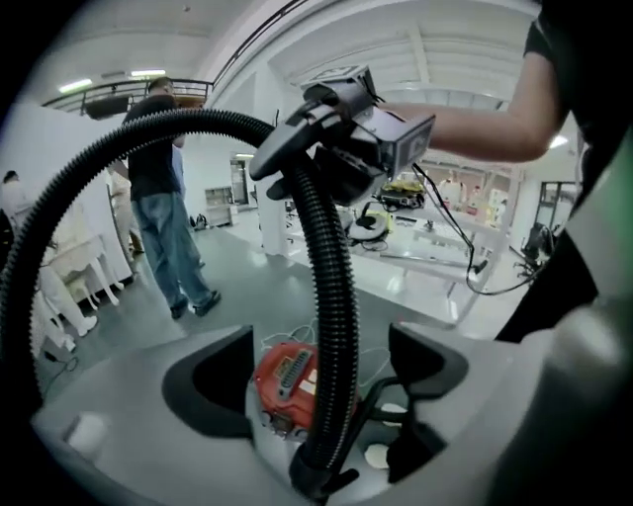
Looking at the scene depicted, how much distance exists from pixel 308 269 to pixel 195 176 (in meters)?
4.414

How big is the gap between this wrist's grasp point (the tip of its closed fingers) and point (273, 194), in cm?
15.7

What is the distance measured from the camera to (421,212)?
86.6 cm

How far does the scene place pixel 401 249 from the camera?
119.3cm

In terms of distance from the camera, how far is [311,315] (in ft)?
3.394

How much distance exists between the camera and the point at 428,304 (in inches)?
48.02

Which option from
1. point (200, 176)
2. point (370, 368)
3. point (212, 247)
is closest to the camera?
point (370, 368)

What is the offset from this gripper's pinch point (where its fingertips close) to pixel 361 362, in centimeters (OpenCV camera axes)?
(21.8, 56.8, 60.5)

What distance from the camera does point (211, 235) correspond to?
2.759 meters

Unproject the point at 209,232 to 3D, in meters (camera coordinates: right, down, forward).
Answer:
(-2.605, -0.459, 2.978)

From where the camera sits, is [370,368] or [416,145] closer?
[416,145]

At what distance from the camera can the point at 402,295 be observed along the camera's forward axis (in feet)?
4.458

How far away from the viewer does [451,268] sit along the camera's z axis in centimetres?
91.6

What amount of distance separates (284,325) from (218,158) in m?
5.193

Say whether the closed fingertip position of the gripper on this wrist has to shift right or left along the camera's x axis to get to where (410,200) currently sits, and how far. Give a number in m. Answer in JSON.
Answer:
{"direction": "right", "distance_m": 0.565}

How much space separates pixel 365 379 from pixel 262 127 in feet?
3.227

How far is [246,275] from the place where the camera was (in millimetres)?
1488

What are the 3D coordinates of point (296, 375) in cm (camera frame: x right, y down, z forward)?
(-6.4, 31.4, 31.5)

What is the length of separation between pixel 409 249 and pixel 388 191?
1.817 ft

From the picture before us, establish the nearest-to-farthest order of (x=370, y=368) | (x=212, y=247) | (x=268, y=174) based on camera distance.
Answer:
(x=268, y=174) → (x=370, y=368) → (x=212, y=247)

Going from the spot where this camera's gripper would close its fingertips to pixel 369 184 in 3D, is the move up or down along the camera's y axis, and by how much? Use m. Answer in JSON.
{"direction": "up", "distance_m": 0.126}

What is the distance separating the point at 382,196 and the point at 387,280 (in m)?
1.014

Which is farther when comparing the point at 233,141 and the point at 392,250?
the point at 233,141

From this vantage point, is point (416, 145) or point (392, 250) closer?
point (416, 145)

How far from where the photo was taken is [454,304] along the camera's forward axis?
3.938 ft

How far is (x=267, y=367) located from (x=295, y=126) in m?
0.496

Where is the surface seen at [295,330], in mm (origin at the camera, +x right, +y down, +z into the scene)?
(-172, 517, 911)
